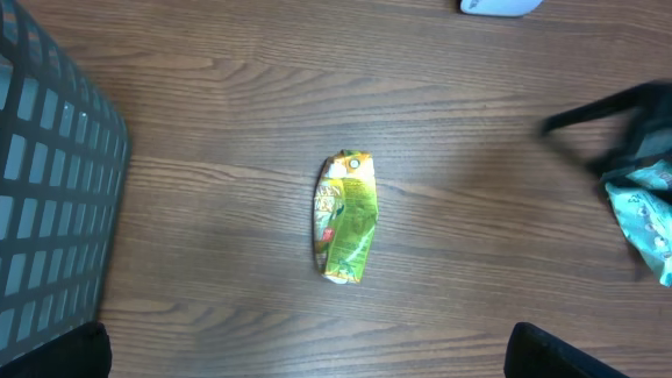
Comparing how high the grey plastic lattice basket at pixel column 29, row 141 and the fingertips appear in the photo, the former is higher.
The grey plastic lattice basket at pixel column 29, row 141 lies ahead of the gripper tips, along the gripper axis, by 0.15 m.
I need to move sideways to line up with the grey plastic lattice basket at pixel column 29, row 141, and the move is 0.17 m to the left.
